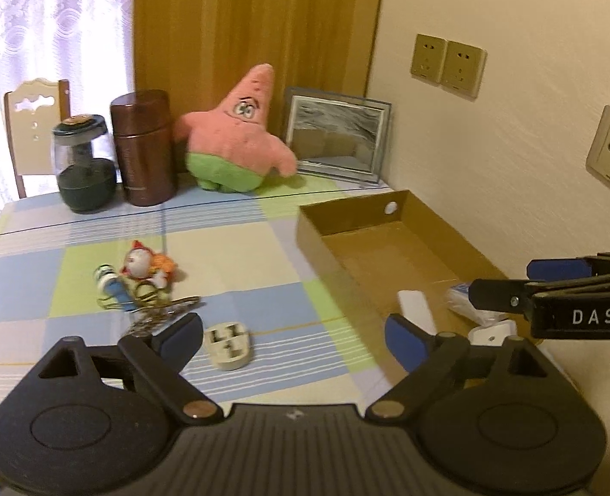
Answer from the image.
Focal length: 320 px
What's the camera depth reading for pixel (496, 152)? Measure in cm. Leave out the unit. 41.3
Say which is more distant from the camera: pixel (437, 355) or pixel (514, 145). pixel (514, 145)
Relative to the camera, is pixel (422, 44) nearer than pixel (436, 371)? Write 1 for yes and 0 for no. 0
Quick one: depth of pixel (271, 57)? Measure in cm. Leave out the unit. 54.9
